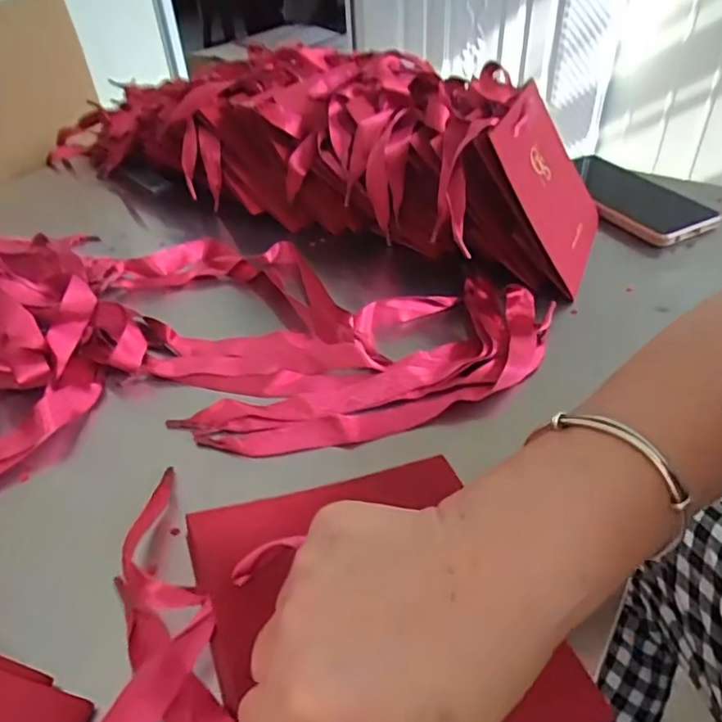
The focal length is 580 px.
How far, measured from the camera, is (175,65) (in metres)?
1.389

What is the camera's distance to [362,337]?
1.332ft

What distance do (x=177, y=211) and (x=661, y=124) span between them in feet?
5.715

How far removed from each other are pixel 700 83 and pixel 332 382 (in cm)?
192.7

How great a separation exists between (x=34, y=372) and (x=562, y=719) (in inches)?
13.85

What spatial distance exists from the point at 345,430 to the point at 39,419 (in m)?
0.184

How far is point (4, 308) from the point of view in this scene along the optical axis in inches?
15.08

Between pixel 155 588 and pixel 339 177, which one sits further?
pixel 339 177

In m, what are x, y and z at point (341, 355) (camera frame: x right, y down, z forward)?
(-0.013, -0.004, 0.389)

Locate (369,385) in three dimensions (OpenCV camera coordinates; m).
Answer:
(0.005, 0.015, 0.371)

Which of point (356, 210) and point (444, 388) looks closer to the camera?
point (444, 388)

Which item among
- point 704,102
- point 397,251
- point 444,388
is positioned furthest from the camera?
point 704,102

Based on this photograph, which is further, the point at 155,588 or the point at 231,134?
the point at 231,134

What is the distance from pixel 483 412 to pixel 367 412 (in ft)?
0.239

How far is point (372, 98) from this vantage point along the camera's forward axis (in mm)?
498

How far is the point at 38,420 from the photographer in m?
0.350

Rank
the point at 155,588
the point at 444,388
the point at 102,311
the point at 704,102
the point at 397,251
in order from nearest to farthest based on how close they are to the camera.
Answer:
the point at 155,588, the point at 444,388, the point at 102,311, the point at 397,251, the point at 704,102

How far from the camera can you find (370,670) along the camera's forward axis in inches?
6.68

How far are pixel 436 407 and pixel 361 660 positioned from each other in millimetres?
199

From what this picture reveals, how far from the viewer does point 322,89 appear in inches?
21.32

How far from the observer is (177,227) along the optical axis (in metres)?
0.673

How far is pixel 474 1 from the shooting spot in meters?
1.832

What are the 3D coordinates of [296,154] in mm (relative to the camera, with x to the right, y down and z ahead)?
(-56, -181, 510)
